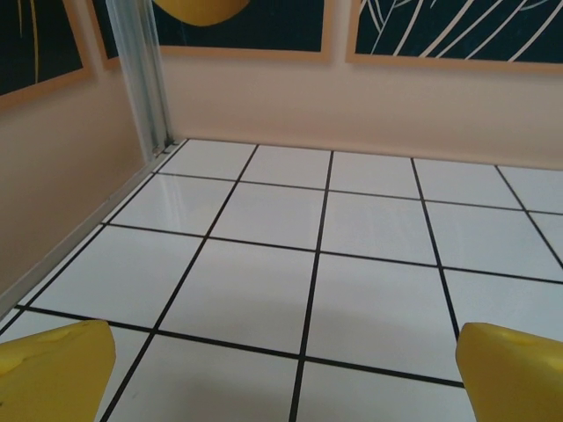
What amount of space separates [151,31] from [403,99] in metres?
0.334

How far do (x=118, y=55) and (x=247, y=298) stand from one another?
365mm

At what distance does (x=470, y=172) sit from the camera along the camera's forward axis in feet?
1.340

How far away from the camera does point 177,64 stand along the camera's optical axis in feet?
1.541

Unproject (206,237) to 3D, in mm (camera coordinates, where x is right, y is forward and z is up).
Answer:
(-66, 311, -22)

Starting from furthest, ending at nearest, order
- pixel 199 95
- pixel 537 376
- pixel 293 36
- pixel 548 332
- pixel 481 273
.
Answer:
pixel 199 95 > pixel 293 36 > pixel 481 273 > pixel 548 332 > pixel 537 376

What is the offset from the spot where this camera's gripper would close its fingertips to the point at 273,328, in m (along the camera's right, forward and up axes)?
(-0.006, 0.140, -0.043)

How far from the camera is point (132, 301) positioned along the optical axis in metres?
0.252

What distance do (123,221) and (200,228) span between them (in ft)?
0.248

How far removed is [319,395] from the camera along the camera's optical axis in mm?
197

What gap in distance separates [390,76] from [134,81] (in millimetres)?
327

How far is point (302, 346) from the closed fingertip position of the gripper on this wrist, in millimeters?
139

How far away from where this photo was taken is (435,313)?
243 mm

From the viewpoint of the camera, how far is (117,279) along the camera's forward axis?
269 mm

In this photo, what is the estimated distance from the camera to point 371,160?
433 mm

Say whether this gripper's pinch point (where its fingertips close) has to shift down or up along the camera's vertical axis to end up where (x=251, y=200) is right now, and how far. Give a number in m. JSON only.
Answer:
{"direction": "up", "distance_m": 0.047}

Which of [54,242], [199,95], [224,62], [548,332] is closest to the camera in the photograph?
[548,332]

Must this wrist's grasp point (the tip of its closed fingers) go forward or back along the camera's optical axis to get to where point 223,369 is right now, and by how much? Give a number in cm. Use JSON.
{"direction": "forward", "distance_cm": 11.6}

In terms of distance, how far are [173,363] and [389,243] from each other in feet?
0.646

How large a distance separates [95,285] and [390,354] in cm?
21.8

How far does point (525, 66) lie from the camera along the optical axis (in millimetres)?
392

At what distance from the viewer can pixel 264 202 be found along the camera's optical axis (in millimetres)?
358

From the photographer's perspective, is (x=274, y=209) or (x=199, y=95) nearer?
(x=274, y=209)

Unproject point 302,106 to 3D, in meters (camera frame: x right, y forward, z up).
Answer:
(0.030, 0.469, 0.143)

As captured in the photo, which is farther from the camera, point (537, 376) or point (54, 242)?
point (54, 242)

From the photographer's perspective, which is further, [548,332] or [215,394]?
[548,332]

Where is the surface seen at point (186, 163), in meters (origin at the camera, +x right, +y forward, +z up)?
(-0.115, 0.426, 0.061)
